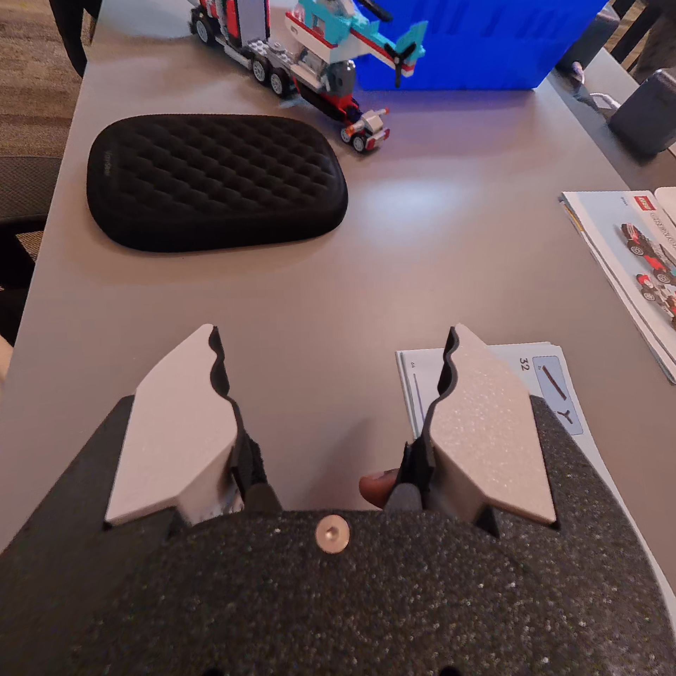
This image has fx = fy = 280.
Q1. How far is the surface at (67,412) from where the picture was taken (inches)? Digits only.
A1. 6.0

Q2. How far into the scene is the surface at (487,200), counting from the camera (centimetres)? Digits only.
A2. 28.2

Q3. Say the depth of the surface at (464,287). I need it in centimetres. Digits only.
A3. 23.2

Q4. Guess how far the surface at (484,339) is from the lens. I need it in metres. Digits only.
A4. 0.214

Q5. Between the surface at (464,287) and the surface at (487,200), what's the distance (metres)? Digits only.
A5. 0.117

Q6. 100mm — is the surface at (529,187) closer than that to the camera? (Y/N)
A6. N

